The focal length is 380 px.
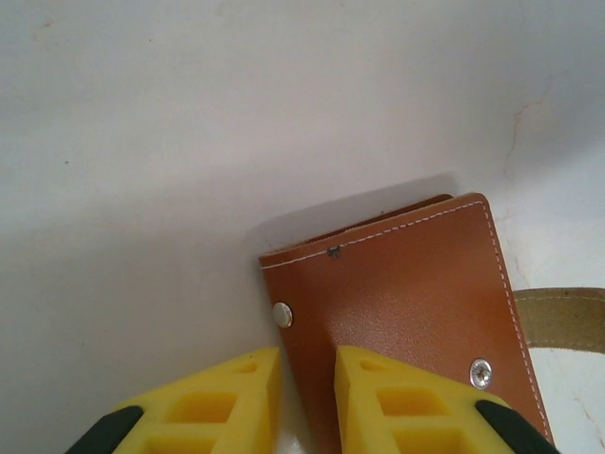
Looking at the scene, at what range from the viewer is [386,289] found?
0.102 meters

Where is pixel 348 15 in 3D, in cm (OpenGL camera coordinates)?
(1.6, 7.2, -12.7)

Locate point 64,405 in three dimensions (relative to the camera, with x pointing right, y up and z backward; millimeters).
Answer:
(-51, -39, -80)

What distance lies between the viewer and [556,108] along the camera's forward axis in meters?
0.175

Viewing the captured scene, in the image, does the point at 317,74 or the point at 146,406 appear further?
the point at 317,74

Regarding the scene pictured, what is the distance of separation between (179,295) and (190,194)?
26mm

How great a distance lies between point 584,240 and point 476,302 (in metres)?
0.099

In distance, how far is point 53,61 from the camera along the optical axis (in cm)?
8.7

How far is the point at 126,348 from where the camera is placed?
0.086 m

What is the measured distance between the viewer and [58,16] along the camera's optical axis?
0.088 meters

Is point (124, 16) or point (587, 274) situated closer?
point (124, 16)

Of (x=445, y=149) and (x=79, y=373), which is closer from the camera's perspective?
(x=79, y=373)

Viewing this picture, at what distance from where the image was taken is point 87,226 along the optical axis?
0.086m

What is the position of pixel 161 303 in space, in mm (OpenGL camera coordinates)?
(-34, -19, -91)

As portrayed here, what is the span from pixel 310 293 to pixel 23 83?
3.25 inches

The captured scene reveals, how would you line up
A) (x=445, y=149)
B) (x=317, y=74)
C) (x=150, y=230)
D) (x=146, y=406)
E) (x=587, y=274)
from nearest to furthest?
1. (x=146, y=406)
2. (x=150, y=230)
3. (x=317, y=74)
4. (x=445, y=149)
5. (x=587, y=274)

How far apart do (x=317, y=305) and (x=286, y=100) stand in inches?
2.42

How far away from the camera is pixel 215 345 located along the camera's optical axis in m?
0.095

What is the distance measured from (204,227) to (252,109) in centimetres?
3.7

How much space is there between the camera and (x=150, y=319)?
3.51 inches

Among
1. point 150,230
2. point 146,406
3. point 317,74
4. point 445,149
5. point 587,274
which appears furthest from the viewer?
point 587,274

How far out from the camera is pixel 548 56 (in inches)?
7.01
